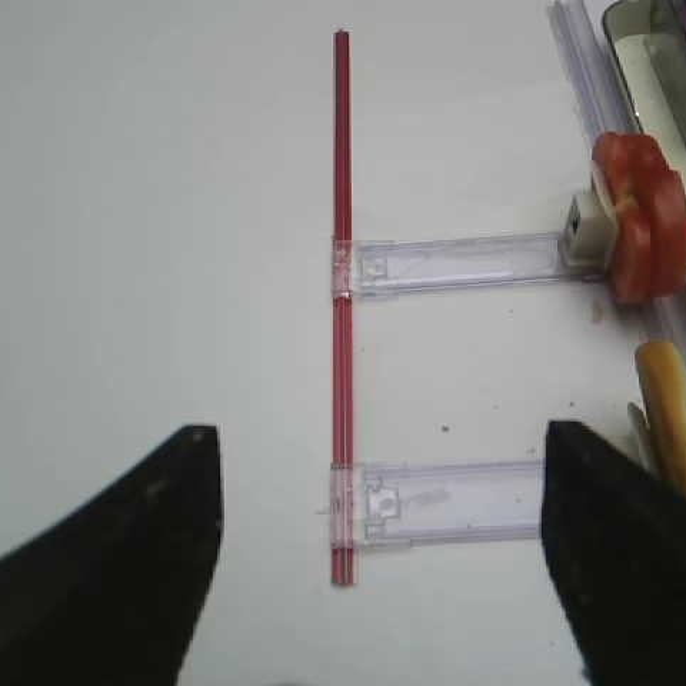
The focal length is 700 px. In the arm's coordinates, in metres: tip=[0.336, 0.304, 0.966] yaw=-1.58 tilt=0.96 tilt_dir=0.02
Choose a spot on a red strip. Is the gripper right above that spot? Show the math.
Red strip: at (342, 375)
Spot straight below the gripper: (398, 652)
Offset right in the picture: about -0.026 m
Offset up in the picture: about 0.133 m
Picture right, in the arm's axes = (cos(yaw), sin(yaw)) = (cos(-1.58), sin(-1.58)) = (-0.009, -1.000)
Picture up, in the arm's axes = (-sin(yaw), cos(yaw)) = (1.000, -0.009)
Move = offset right * picture right + offset up * picture up = -0.026 * (-0.009, -1.000) + 0.133 * (1.000, -0.009) = (0.133, 0.025) m
Goal = tip + move = (0.336, 0.304) + (0.133, 0.025) = (0.469, 0.329) m
Distance to move = sqrt(0.133^2 + 0.025^2) = 0.135 m
Lined up (within 0.02 m)? 0.135 >= 0.02, so no
